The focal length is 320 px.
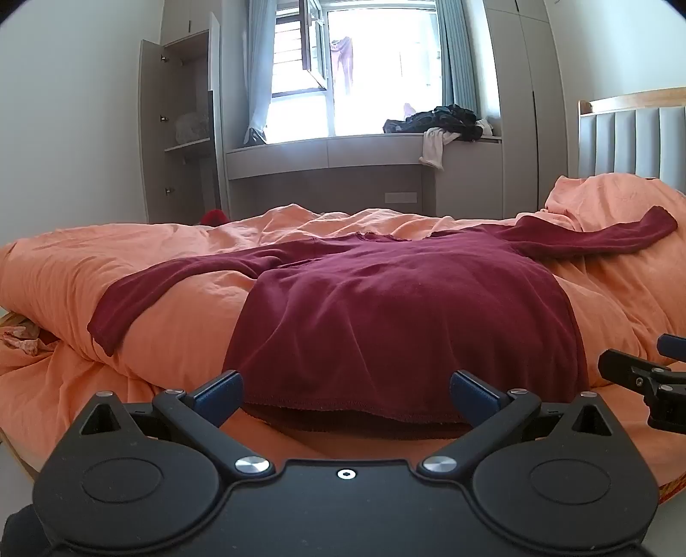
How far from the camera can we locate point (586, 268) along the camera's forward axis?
46.4 cm

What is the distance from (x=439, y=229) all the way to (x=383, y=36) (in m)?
2.630

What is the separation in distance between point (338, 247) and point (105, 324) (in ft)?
1.438

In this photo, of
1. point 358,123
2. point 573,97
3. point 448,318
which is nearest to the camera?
point 448,318

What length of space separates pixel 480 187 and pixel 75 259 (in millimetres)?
2083

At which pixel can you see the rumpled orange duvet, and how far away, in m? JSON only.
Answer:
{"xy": [172, 326], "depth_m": 0.316}

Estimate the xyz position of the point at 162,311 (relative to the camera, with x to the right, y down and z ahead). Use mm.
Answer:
(-214, 22, 331)

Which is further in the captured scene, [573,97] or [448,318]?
[573,97]

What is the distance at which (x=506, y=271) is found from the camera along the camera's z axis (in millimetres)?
352

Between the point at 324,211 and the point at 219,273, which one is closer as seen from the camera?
the point at 219,273

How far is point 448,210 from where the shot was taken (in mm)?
1947

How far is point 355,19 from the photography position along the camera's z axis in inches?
82.54

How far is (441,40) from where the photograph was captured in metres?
1.877

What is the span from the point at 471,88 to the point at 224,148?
188.8 cm

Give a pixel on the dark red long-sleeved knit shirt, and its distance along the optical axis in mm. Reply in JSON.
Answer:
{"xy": [407, 308], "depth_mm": 294}

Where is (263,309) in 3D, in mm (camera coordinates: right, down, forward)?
(-79, 17, 299)

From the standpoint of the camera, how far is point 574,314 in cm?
29.9

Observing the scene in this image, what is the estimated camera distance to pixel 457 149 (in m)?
1.787

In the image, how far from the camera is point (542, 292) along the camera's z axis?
1.049 ft
